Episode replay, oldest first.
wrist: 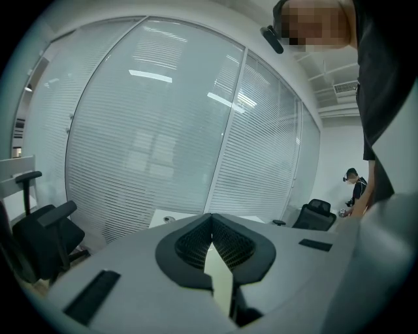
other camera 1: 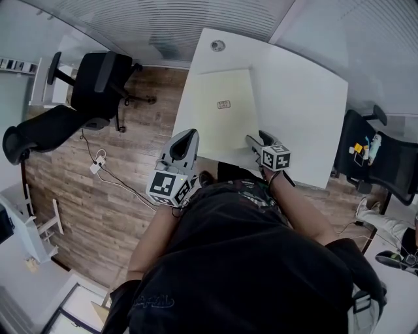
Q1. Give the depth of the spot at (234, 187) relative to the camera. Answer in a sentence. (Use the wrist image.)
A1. The camera is 699mm from the spot at (234, 187).

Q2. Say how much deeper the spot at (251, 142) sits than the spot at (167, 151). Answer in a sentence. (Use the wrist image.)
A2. That's about 179mm.

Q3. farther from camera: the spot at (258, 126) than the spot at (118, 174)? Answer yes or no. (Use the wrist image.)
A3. Yes

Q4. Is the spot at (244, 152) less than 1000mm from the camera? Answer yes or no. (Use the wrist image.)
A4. Yes

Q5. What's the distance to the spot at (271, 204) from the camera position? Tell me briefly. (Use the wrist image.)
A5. 885mm, roughly.

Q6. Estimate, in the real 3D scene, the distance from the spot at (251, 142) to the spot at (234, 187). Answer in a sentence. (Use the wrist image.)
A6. It's about 363mm.

